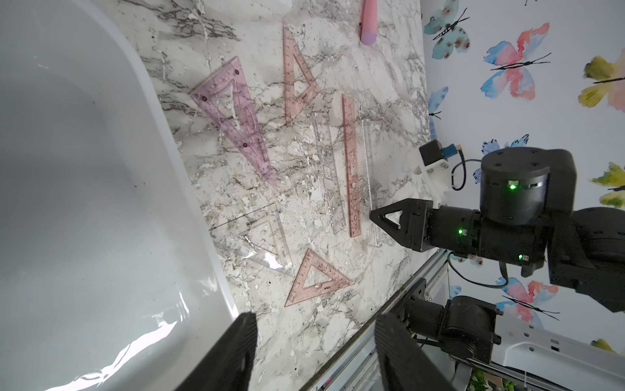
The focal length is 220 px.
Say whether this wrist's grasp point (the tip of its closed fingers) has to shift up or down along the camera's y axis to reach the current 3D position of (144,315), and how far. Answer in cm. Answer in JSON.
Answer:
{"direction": "down", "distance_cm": 3.0}

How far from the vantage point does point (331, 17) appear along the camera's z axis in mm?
328

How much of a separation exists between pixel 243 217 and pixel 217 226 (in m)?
0.027

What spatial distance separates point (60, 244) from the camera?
0.132 metres

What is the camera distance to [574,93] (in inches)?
18.63

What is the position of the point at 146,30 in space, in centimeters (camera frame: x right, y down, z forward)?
(-13.1, -12.3, 16.9)

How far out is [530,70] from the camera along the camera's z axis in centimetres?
51.5

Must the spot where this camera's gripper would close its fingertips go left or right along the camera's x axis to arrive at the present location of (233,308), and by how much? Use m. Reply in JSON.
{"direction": "left", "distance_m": 0.055}

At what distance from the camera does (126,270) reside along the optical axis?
0.511 ft

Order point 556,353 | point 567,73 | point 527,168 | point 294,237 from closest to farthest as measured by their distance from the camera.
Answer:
1. point 527,168
2. point 294,237
3. point 556,353
4. point 567,73

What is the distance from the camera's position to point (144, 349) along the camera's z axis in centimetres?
16.0

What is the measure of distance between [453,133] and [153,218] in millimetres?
735

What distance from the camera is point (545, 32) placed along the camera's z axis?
0.491 metres

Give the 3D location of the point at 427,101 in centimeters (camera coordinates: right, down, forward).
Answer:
(31.2, -25.6, 60.8)

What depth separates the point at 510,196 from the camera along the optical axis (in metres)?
0.200

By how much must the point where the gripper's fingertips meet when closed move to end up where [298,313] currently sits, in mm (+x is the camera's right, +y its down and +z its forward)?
(-20, 81, 174)

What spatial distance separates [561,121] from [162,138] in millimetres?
751

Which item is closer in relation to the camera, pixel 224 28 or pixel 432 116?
pixel 224 28

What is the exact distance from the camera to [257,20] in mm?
238

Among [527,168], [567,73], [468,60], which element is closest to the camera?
[527,168]

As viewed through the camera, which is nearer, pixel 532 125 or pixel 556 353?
pixel 556 353

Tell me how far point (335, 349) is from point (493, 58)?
72.8 centimetres

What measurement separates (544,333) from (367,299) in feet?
0.873

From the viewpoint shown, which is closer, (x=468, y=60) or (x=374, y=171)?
(x=374, y=171)

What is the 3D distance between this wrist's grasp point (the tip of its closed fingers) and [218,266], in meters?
0.077

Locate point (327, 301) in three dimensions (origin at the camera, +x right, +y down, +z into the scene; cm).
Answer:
(1.8, 13.3, 30.7)

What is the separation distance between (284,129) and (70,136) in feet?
0.573
